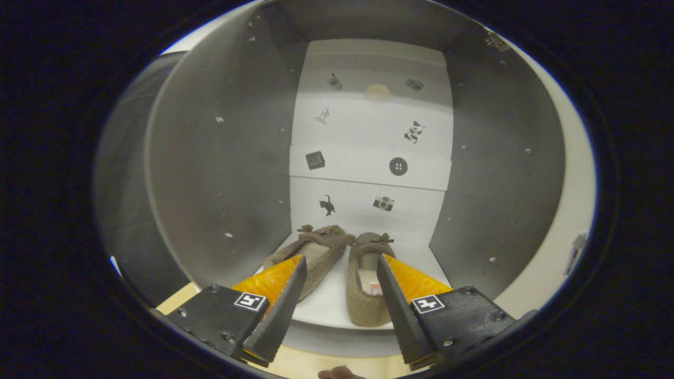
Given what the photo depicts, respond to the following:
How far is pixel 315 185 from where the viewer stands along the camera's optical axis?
0.37 meters

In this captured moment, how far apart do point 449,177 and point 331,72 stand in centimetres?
39.4

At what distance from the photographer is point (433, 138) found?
12.54 inches

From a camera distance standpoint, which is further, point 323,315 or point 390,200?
point 390,200

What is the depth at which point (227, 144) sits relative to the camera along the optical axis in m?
0.17

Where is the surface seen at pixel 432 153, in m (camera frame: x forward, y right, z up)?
(0.327, 0.198, 0.093)

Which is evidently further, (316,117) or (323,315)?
(316,117)

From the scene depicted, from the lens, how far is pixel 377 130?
0.33 metres

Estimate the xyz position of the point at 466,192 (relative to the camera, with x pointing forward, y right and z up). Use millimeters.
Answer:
(252, 232, -4)

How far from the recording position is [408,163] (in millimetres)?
339

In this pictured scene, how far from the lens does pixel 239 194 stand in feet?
0.70

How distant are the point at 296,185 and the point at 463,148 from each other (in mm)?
377

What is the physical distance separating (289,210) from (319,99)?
305 mm

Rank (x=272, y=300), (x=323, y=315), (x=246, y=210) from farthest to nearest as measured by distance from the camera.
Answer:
1. (x=246, y=210)
2. (x=323, y=315)
3. (x=272, y=300)

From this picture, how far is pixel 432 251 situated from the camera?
348 millimetres

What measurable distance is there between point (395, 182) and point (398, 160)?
0.06 m

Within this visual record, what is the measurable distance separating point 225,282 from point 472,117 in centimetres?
53.2

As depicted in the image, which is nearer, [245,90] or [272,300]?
[272,300]

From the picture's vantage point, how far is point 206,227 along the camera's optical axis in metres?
0.15

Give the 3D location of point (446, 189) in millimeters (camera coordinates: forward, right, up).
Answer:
(335, 240, 4)

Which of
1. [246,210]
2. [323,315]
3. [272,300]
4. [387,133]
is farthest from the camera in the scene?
[387,133]

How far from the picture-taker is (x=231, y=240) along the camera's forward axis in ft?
0.65

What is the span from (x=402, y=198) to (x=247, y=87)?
0.38 metres
